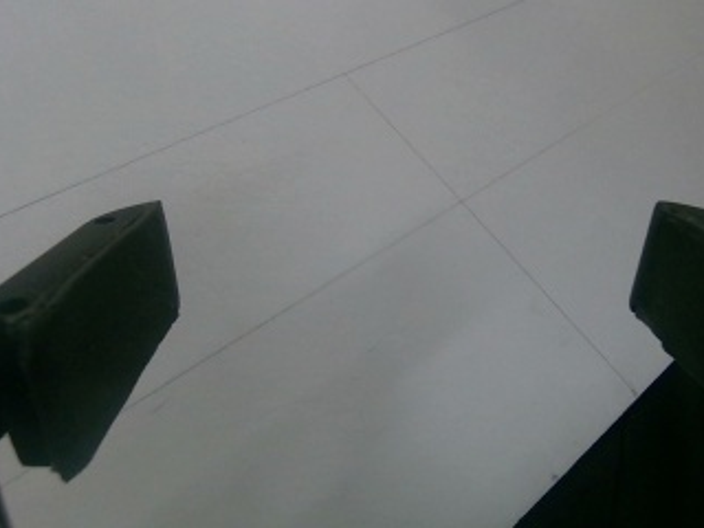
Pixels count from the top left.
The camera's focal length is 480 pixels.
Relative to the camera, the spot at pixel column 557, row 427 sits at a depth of 17 cm.
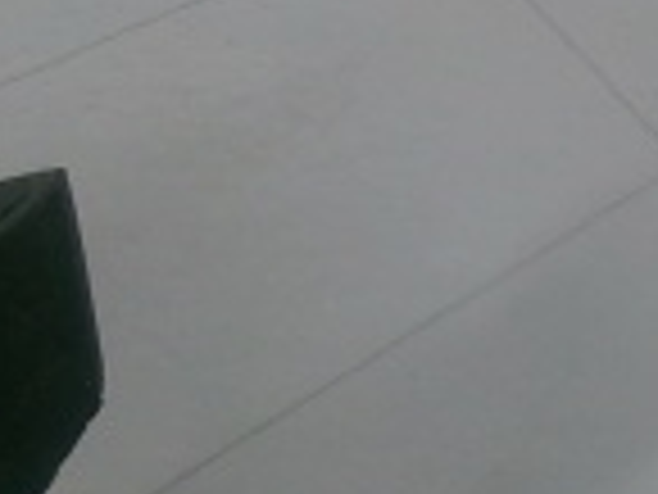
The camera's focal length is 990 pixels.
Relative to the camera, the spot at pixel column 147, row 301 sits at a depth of 19 cm.
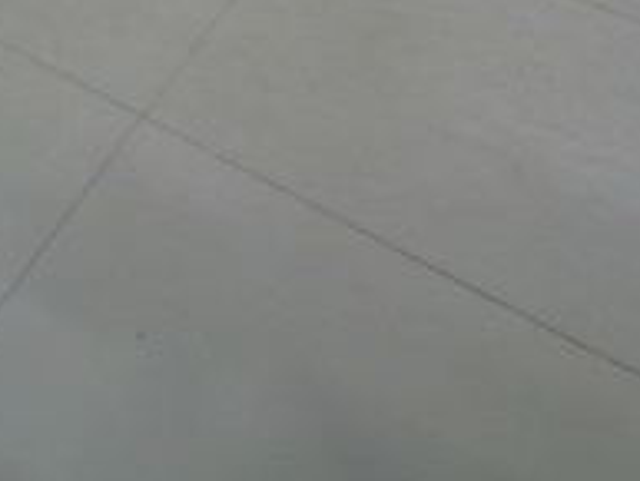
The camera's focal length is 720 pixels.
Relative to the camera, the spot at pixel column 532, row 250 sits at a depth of 18 cm.
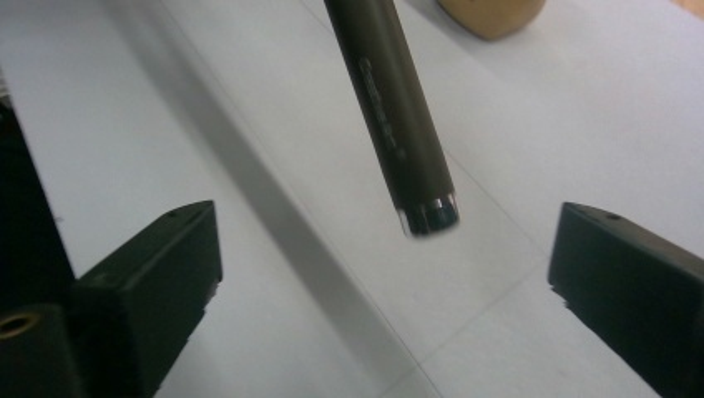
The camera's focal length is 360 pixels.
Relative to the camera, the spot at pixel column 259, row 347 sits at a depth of 16 cm.
